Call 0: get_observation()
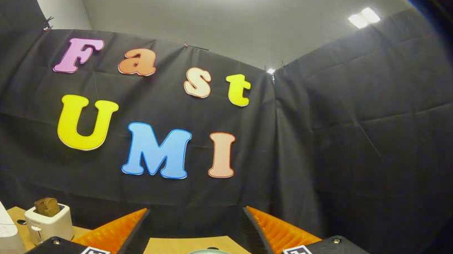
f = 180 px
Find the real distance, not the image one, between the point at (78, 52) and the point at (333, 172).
165.2 centimeters
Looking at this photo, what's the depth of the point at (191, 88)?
104.9 centimeters
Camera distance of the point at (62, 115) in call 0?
63.4 centimeters
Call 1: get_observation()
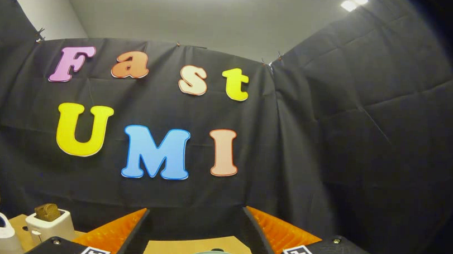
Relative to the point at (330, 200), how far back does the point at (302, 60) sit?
37.8 centimeters
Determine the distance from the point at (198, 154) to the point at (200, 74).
57.3 centimeters
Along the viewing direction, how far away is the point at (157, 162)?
82.5 centimeters
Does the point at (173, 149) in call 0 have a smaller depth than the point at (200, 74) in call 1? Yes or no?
yes
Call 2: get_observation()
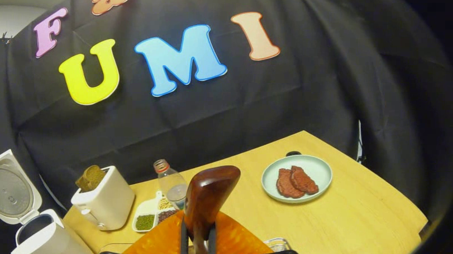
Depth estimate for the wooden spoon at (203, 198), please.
8.8 centimeters
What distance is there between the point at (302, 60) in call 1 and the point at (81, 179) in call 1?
156.4 centimeters
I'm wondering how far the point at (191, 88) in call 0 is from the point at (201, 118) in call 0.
22.5 centimeters
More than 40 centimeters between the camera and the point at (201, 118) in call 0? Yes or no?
yes
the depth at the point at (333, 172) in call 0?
78.1 centimeters
